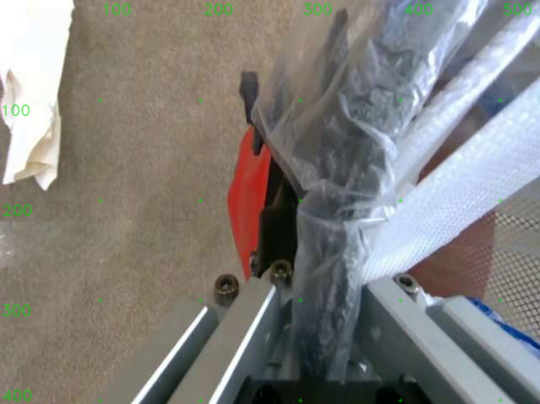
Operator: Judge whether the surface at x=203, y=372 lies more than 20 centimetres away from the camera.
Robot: No
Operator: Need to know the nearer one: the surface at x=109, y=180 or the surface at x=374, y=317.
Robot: The surface at x=374, y=317
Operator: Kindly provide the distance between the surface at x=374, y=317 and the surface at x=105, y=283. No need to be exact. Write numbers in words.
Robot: Forty-one centimetres
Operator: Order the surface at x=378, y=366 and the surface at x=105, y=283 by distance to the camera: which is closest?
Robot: The surface at x=378, y=366
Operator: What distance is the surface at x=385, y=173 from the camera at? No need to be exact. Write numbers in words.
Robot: Eight centimetres
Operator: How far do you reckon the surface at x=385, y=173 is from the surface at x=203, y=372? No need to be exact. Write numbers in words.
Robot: Six centimetres
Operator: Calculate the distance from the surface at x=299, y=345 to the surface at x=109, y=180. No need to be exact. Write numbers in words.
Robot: Thirty-nine centimetres
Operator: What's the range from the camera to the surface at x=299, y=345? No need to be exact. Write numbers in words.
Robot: Nine centimetres
